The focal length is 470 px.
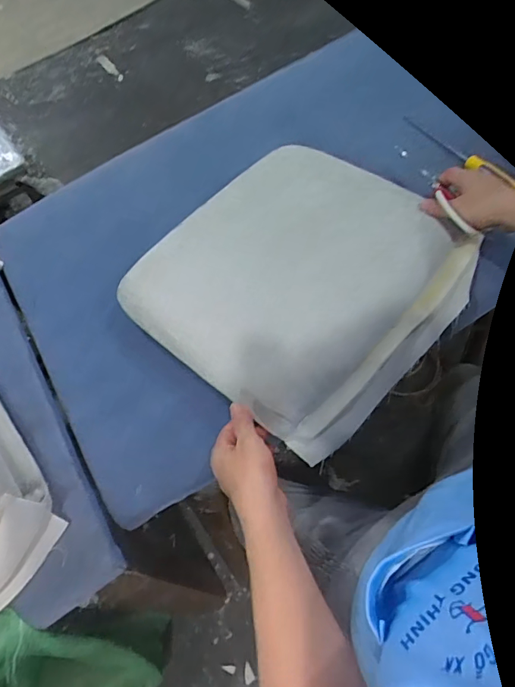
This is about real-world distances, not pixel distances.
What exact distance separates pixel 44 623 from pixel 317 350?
17.86 inches

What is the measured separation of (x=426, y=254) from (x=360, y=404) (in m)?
0.236

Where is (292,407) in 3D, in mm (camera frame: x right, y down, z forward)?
(44, 80, 585)

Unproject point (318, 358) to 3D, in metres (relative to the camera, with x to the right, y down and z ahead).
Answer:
(0.080, 0.020, 0.614)

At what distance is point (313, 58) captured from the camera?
3.568 ft

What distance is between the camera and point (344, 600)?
55.7cm

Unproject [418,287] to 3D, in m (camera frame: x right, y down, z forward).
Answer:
(0.229, -0.080, 0.664)

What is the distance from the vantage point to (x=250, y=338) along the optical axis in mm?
624

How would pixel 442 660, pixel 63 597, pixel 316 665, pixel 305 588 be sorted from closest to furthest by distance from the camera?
1. pixel 442 660
2. pixel 316 665
3. pixel 305 588
4. pixel 63 597

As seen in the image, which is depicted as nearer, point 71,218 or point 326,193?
point 326,193

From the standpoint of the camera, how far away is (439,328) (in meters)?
0.665

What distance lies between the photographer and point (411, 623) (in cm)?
26.1

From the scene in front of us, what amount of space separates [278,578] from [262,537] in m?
0.040

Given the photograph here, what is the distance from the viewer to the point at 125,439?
0.677 m

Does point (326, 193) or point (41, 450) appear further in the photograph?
point (326, 193)

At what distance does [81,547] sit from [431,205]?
654 millimetres

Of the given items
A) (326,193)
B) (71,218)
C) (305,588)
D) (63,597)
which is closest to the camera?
(305,588)

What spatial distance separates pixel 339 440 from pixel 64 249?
31.12 inches

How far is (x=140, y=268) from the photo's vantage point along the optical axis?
0.711 metres

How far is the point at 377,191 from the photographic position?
708 mm

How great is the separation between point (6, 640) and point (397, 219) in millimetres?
723

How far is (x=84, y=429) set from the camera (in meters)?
0.694

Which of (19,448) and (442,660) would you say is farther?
(19,448)
